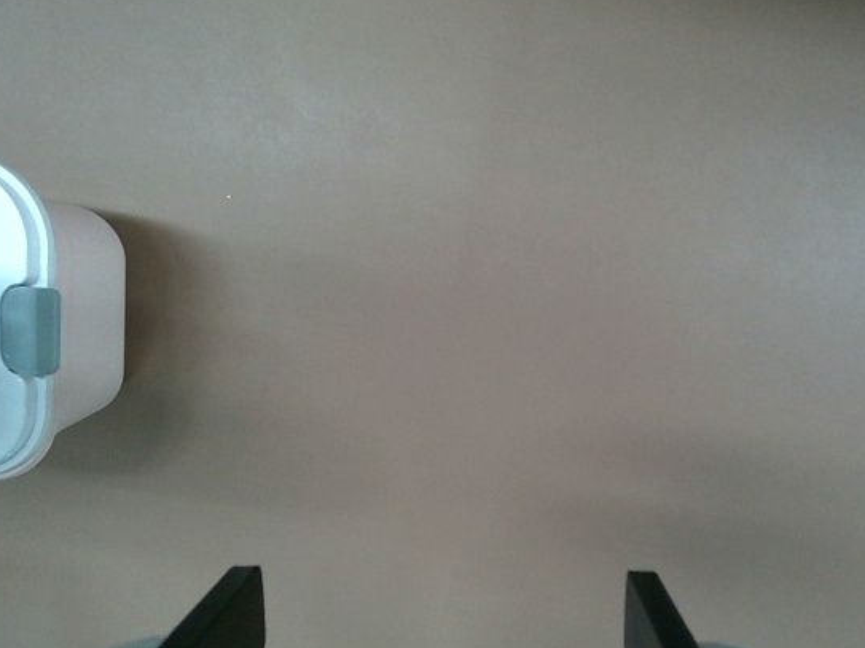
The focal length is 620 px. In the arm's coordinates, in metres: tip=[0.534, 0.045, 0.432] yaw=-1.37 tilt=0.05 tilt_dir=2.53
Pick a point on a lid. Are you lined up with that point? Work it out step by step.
Lid: pixel (18, 300)
Spot straight below the gripper: (493, 355)
Offset right in the image ≈ -0.333 m
Offset up in the image ≈ 0.066 m
Image right, in the arm's axes = (cos(yaw), sin(yaw)) = (cos(-1.37), sin(-1.37)) = (0.199, -0.980)
Image up, in the arm's axes = (-sin(yaw), cos(yaw)) = (0.980, 0.199)
Move = offset right × image right + offset up × image up = -0.333 × (0.199, -0.980) + 0.066 × (0.980, 0.199) = (-0.002, 0.339) m
Target = tip + move = (0.534, 0.045) + (-0.002, 0.339) = (0.532, 0.384) m
Length of the move = √((-0.002)² + 0.339²) = 0.339 m
Lined up (within 0.02 m)? 0.339 ≥ 0.02, so no
